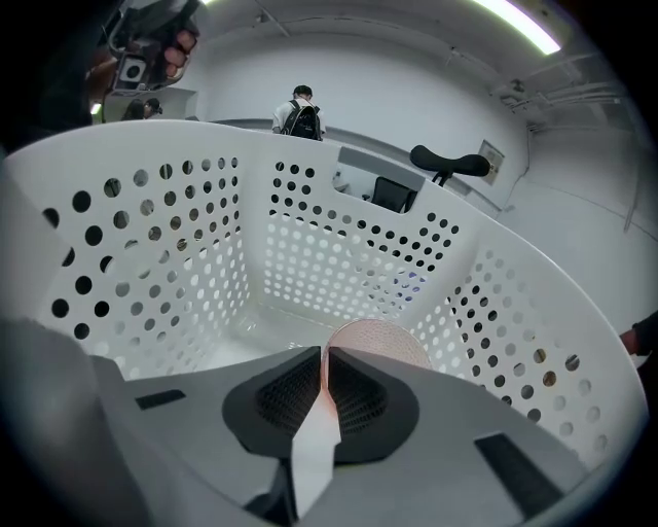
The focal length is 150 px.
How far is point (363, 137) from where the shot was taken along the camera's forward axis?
1.824 m

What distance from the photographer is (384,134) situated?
66.53 inches

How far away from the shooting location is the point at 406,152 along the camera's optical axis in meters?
1.790

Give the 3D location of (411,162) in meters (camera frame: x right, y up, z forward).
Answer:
(0.383, 0.486, 0.566)

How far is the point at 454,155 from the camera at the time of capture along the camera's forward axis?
1539 mm

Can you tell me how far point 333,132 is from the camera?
1870mm

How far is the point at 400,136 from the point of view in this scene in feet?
5.392

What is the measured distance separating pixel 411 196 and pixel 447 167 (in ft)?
1.248

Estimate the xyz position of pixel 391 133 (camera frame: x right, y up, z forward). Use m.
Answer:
(0.898, 1.899, 1.655)

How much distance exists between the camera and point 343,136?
6.156 ft

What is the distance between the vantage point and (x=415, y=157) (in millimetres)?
554

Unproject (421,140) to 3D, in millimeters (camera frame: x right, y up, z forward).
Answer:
(1311, 1801, 1591)

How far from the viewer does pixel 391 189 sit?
77.25 inches
